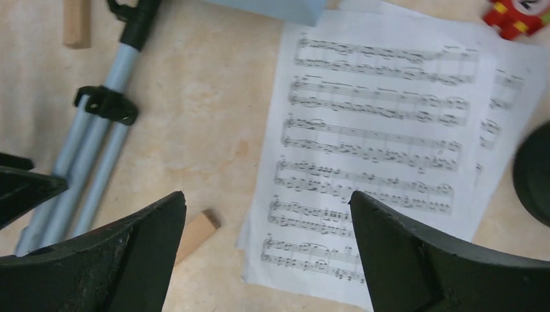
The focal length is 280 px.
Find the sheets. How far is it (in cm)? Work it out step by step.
Position in the image: (382, 156)
Opposite edges: (266, 130), (496, 183)
Size in pixels = √((496 - 266)² + (183 - 130)²) = 236 px
Physical size ≈ 23.0 cm
Distance from the camera = focal length × physical size / size in pixels = 280 × 23.0 / 236 = 27.3 cm
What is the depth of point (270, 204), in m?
0.30
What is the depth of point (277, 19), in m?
0.31
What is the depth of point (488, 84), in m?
0.27
